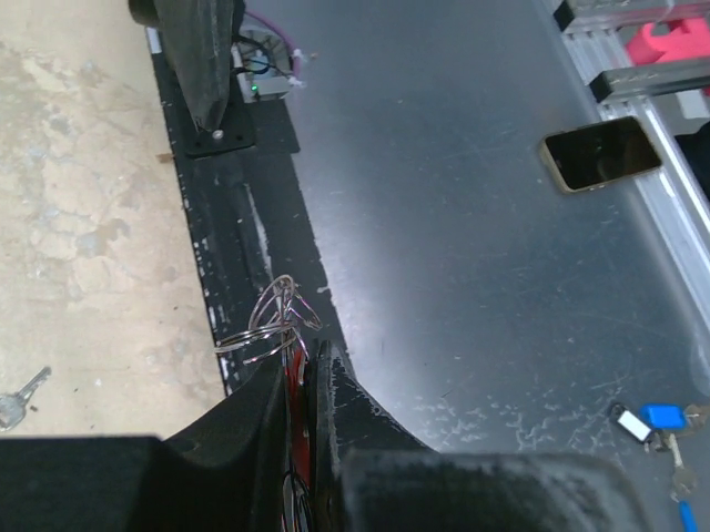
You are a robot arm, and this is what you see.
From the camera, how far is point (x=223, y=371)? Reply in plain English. It's roughly 15.9 inches from the lens.
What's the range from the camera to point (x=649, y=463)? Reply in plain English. About 18.3 inches.
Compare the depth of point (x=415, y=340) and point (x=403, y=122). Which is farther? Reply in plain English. Farther: point (x=403, y=122)
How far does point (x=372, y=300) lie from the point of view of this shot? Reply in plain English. It's roughly 17.8 inches from the lens.
